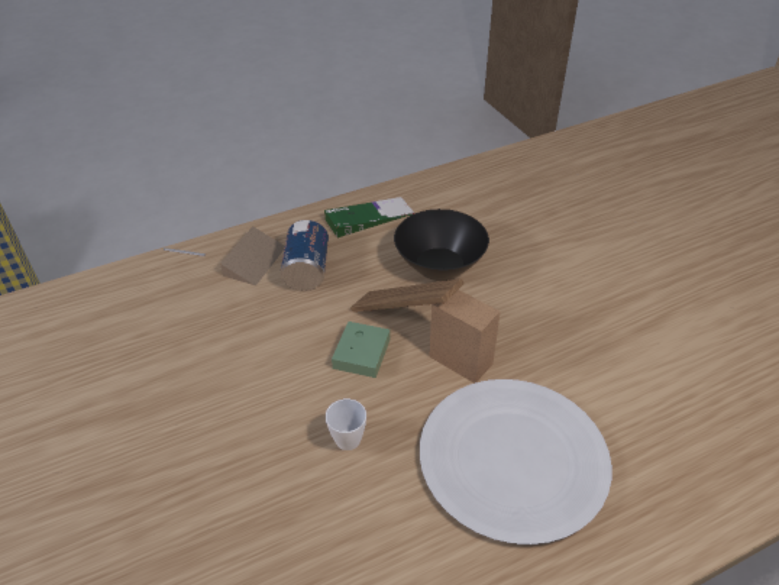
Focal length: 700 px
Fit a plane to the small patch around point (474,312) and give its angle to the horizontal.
0 degrees
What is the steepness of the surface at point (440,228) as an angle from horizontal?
56 degrees
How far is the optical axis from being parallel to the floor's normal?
46 degrees
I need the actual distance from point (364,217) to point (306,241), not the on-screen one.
17.4 centimeters
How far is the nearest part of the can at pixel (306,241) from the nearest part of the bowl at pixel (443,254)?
11.9 centimeters
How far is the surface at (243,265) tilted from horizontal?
24 degrees
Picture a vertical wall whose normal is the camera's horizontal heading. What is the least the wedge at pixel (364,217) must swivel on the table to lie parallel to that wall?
26 degrees
